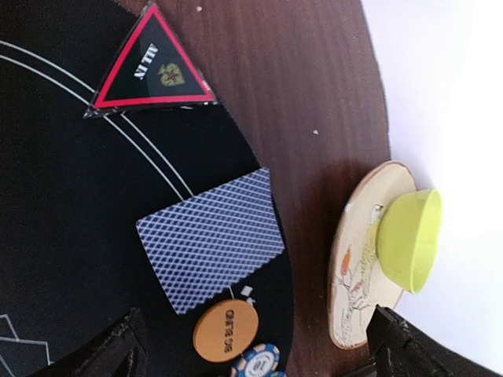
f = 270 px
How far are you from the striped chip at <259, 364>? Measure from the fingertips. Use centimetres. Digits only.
11.5

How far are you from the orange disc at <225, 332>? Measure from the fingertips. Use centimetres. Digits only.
7.8

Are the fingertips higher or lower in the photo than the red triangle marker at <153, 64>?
lower

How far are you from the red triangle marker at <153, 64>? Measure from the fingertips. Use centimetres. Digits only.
12.4

